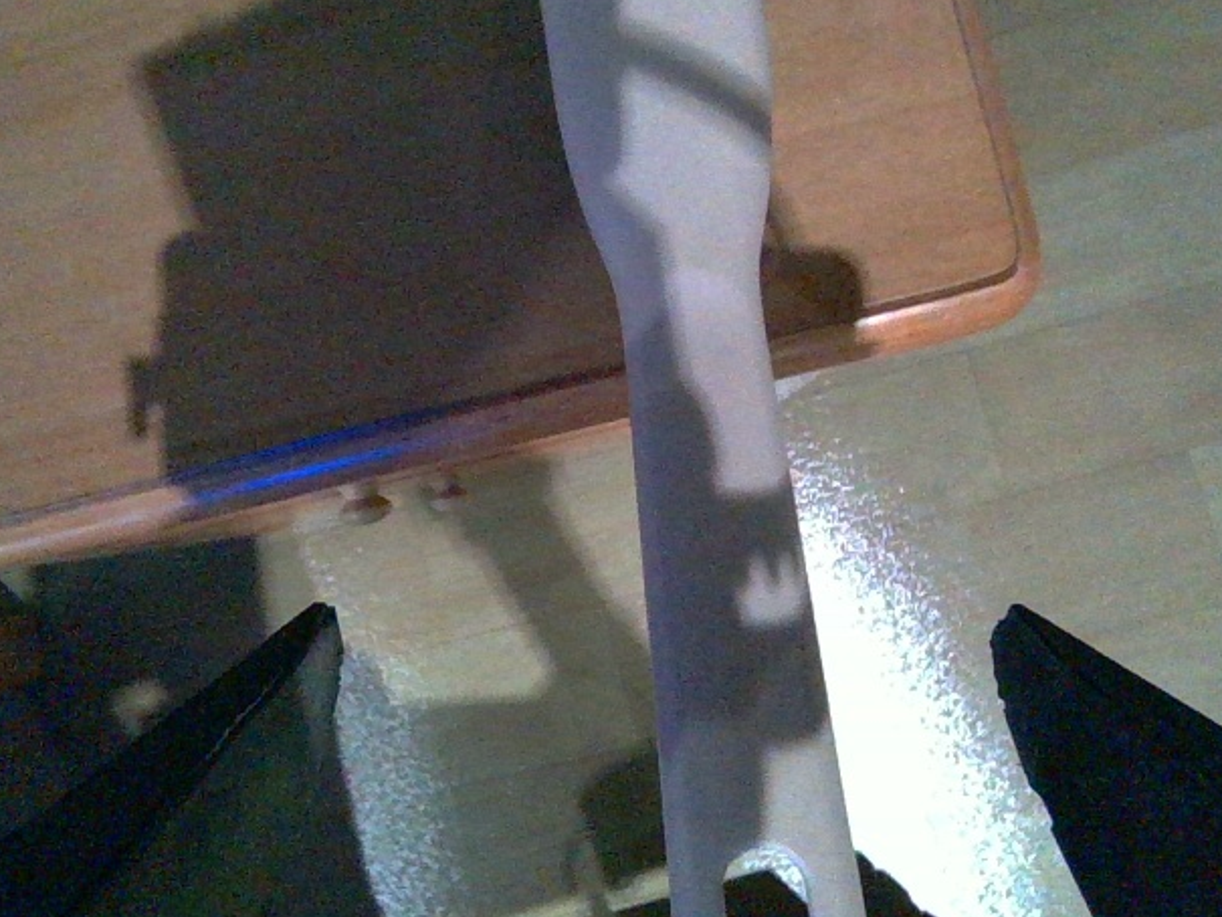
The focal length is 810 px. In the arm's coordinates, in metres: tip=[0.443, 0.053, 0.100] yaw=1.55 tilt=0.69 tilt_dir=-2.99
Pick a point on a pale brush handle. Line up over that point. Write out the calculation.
Pale brush handle: at (685, 366)
Spot straight below the gripper: (666, 628)
Offset right in the picture ≈ 0.002 m
Offset up in the picture ≈ 0.042 m
Picture right, in the arm's axes = (cos(yaw), sin(yaw)) = (cos(1.55), sin(1.55)) = (0.021, 1.000)
Picture up, in the arm's axes = (-sin(yaw), cos(yaw)) = (-1.000, 0.021)
Move = offset right * picture right + offset up * picture up = 0.002 * (0.021, 1.000) + 0.042 * (-1.000, 0.021) = (-0.042, 0.003) m
New position = tip + move = (0.443, 0.053) + (-0.042, 0.003) = (0.401, 0.056) m
Distance to move = sqrt((-0.042)^2 + 0.003^2) = 0.042 m
Lined up already (within 0.02 m)? 0.042 >= 0.02, so no
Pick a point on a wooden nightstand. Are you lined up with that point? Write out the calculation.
Wooden nightstand: at (255, 162)
Spot straight below the gripper: (666, 628)
Offset right in the picture ≈ -0.107 m
Offset up in the picture ≈ 0.111 m
Picture right, in the arm's axes = (cos(yaw), sin(yaw)) = (cos(1.55), sin(1.55)) = (0.021, 1.000)
Picture up, in the arm's axes = (-sin(yaw), cos(yaw)) = (-1.000, 0.021)
Move = offset right * picture right + offset up * picture up = -0.107 * (0.021, 1.000) + 0.111 * (-1.000, 0.021) = (-0.113, -0.105) m
New position = tip + move = (0.443, 0.053) + (-0.113, -0.105) = (0.330, -0.052) m
Distance to move = sqrt((-0.113)^2 + (-0.105)^2) = 0.154 m
Lined up (within 0.02 m)? 0.154 >= 0.02, so no
